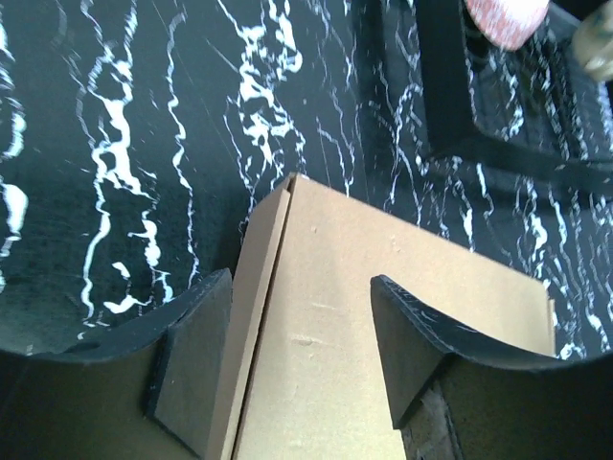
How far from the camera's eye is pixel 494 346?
3.01 inches

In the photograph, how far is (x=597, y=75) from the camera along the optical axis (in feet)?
1.645

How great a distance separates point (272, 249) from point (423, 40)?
11.15 inches

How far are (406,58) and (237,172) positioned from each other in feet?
0.776

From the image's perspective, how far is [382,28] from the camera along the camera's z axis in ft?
1.235

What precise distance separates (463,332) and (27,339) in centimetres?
21.3

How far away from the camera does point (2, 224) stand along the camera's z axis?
19.7 cm

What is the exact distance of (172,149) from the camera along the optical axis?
0.817 ft

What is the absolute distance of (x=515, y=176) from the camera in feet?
1.437

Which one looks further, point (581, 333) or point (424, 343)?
point (581, 333)

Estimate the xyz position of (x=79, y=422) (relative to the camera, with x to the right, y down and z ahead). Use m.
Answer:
(-0.034, 0.028, 0.055)

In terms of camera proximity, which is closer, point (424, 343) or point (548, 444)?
point (548, 444)

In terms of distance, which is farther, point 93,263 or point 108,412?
point 93,263

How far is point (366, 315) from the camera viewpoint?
0.220 meters

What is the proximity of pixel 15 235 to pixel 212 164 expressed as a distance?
0.120 meters

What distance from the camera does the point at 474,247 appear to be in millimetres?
377

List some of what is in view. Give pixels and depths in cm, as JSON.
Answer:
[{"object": "paper box", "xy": [325, 287], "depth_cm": 21.0}, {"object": "blurred pink bowl", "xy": [505, 19], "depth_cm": 40.6}]

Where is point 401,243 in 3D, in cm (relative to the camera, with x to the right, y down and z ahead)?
(6.2, 0.7, 24.7)
